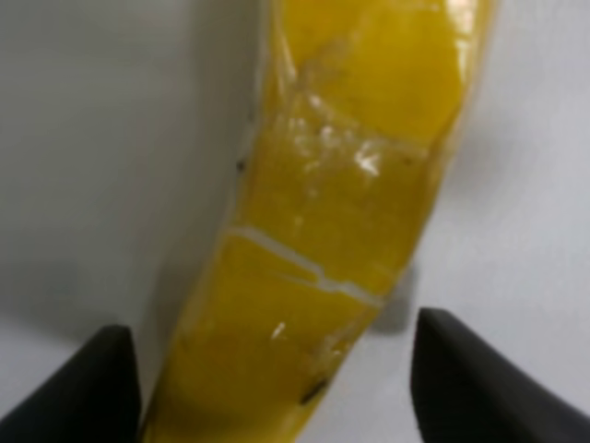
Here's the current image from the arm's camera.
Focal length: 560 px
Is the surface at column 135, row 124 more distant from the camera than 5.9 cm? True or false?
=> true
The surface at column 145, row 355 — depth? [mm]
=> roughly 134 mm
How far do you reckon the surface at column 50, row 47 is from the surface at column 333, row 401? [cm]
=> roughly 10.3 cm
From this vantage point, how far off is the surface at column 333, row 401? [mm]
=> roughly 147 mm
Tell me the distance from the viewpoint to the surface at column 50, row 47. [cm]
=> roughly 9.9 cm
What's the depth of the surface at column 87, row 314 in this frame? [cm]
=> roughly 12.7 cm
